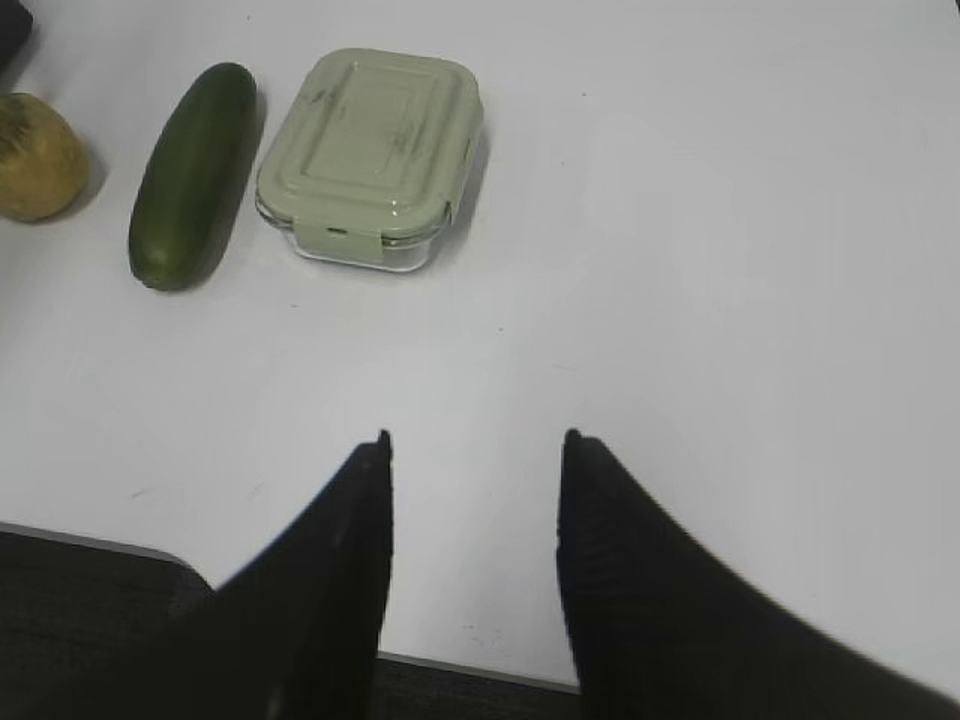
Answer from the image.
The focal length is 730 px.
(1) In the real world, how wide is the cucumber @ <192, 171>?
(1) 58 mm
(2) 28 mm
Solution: 1
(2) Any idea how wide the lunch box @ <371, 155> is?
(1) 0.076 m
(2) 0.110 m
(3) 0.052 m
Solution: 2
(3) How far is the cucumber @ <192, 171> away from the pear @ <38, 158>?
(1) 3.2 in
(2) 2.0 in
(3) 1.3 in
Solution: 1
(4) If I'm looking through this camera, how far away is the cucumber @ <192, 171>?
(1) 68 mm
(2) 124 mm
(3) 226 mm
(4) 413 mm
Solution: 4
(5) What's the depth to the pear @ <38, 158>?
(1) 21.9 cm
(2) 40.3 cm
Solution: 2
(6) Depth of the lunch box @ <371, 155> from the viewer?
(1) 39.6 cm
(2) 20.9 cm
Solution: 1
